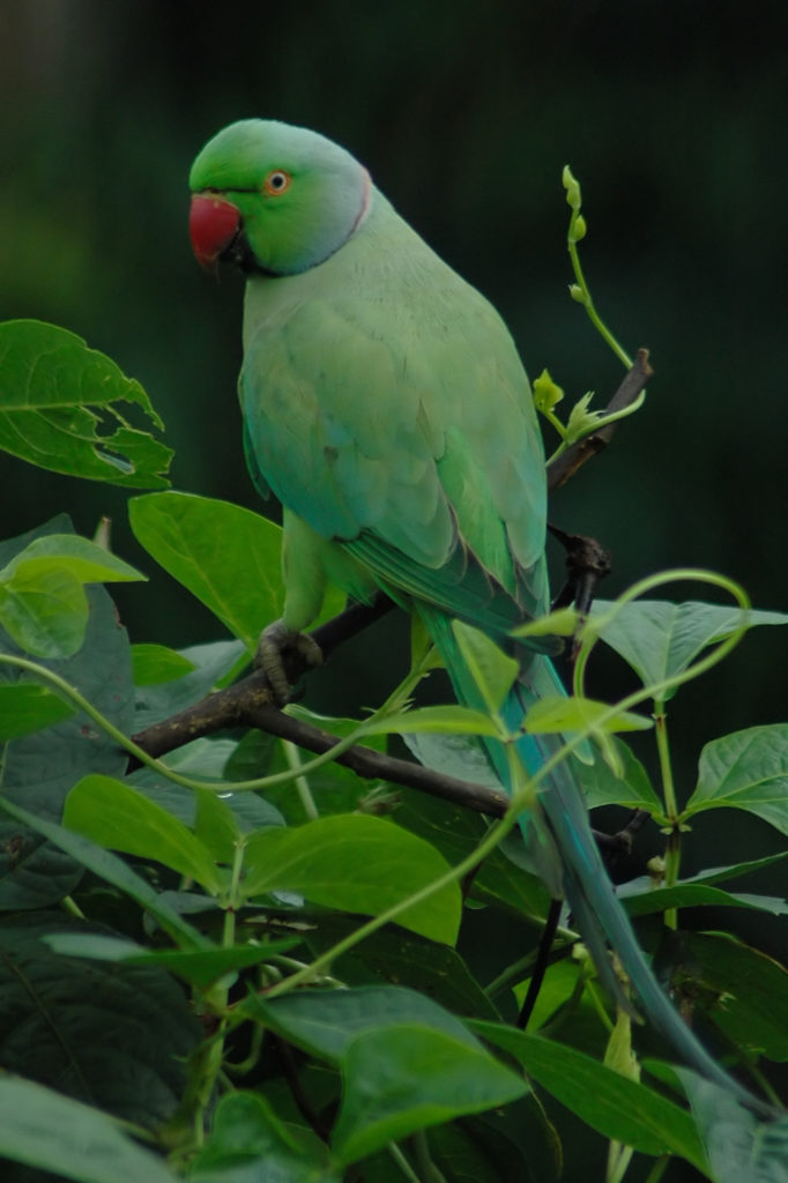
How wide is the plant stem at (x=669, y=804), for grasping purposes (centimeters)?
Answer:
Close to 0.4 cm.
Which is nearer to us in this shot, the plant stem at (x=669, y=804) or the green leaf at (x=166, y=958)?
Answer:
Pretty sure it's the green leaf.
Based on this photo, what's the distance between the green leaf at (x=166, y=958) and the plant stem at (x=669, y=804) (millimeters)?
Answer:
Close to 260 mm.
